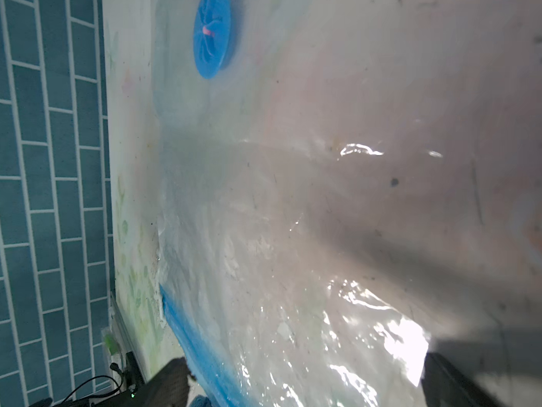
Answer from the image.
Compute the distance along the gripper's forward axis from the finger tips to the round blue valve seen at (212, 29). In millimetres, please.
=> 168 mm
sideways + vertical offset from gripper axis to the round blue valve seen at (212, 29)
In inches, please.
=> left 2.6 in / up 4.7 in
